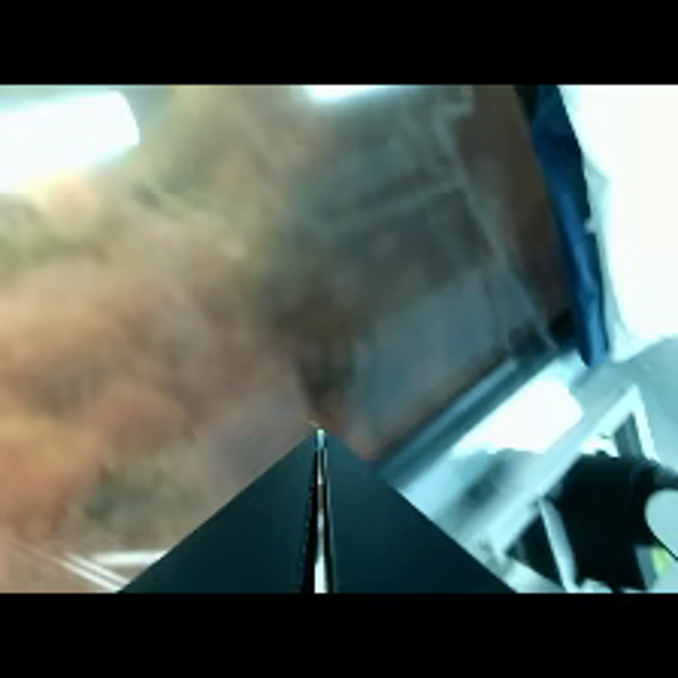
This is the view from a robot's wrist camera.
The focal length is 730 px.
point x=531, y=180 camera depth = 74.5cm
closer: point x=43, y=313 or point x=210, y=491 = Point x=43, y=313
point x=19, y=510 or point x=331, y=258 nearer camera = Point x=19, y=510
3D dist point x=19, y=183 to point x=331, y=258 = 23.7cm
